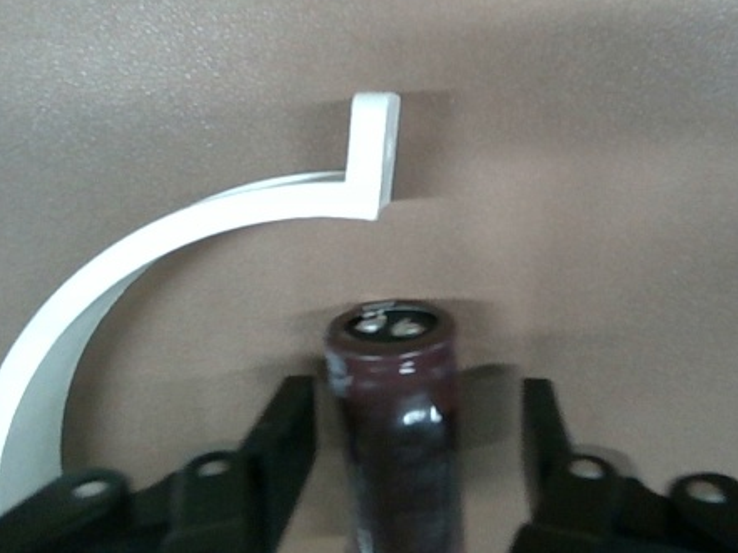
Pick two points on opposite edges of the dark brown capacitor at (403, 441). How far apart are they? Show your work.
True span: about 2.5 cm
Edge pixels: (345, 444), (457, 440)
Span in the image = sqrt((457 - 345)^2 + (444 - 440)^2) = 112 px
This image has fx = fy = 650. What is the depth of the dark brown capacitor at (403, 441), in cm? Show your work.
Distance from the camera = focal length * true span / span in the image = 650 * 2.5 / 112 = 14.5 cm
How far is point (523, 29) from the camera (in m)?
0.15
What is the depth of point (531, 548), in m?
0.09
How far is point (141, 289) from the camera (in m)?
0.16
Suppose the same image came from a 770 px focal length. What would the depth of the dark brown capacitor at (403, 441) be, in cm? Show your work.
Distance from the camera = focal length * true span / span in the image = 770 * 2.5 / 112 = 17.2 cm
